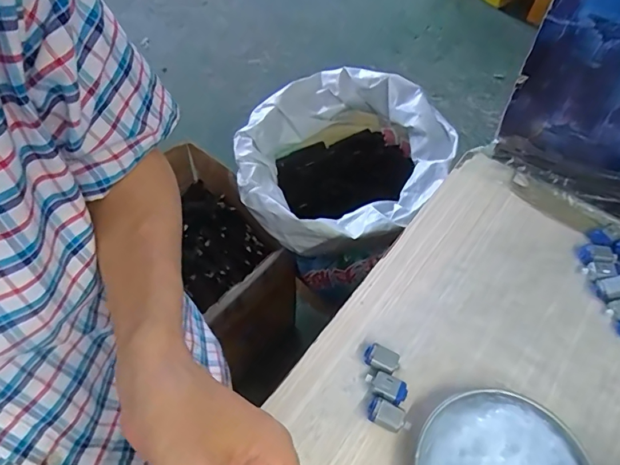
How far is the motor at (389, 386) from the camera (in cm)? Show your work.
Edge pixels: (366, 375), (406, 396)
Real size: about 3.7 cm
Size in the image = sqrt((406 - 366)^2 + (396 - 375)^2) = 45 px
Focal length: about 450 px
Distance from the camera = focal length * real size / size in the image = 450 * 3.7 / 45 = 37.0 cm
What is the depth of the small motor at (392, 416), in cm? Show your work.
Edge pixels: (369, 405), (409, 428)
Real size: about 3.6 cm
Size in the image = sqrt((409 - 369)^2 + (428 - 405)^2) = 46 px
Distance from the camera = focal length * real size / size in the image = 450 * 3.6 / 46 = 35.2 cm
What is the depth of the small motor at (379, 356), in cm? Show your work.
Edge pixels: (365, 350), (398, 367)
Real size: about 3.2 cm
Size in the image = sqrt((398 - 365)^2 + (367 - 350)^2) = 37 px
Distance from the camera = focal length * real size / size in the image = 450 * 3.2 / 37 = 38.9 cm
